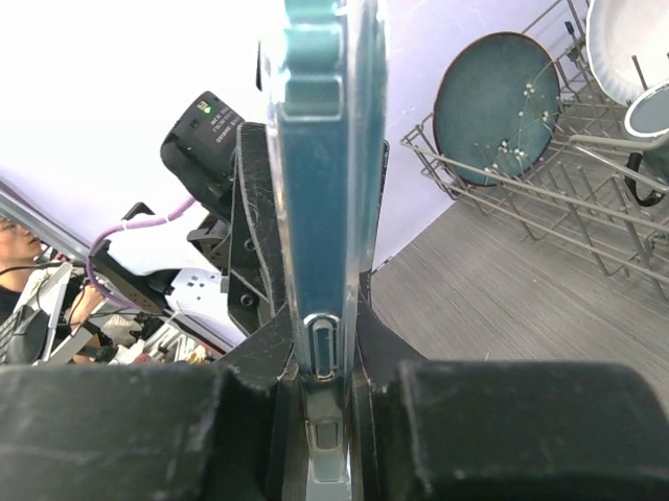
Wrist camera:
Input: For this image, is the black housing located at (207, 123) less than 40 centimetres away from the camera? Return a boolean.
Output: True
Input: Give me the depth of point (396, 213). [centimetres]
Output: 78.4 centimetres.
Input: i need the depth for point (389, 296)
[centimetres]
Output: 71.1 centimetres.
Input: Estimate the camera's range to point (448, 194). [centimetres]
Output: 76.9 centimetres.
Input: 40 centimetres — is point (526, 127) closer than that to the camera? Return a boolean.
Output: False
Input: Can you tell how far point (6, 328) is from the camera, in centimetres?
Output: 68.0 centimetres.
Input: I want to know how far point (155, 54) is from the camera. [centimetres]
Output: 60.5 centimetres.
